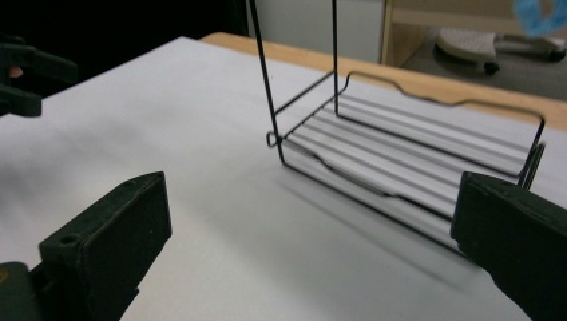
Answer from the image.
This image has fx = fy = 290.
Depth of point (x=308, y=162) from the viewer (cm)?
31.6 centimetres.
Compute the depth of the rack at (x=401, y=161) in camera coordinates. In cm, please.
29.9 centimetres.
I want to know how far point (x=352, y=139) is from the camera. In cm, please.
33.5 centimetres.
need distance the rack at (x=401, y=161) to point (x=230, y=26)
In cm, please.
152.6 centimetres.
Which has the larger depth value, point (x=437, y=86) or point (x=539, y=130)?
Point (x=437, y=86).
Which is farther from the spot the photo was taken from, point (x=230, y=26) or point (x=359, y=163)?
Point (x=230, y=26).
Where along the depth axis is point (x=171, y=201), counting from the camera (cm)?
30.0 centimetres.
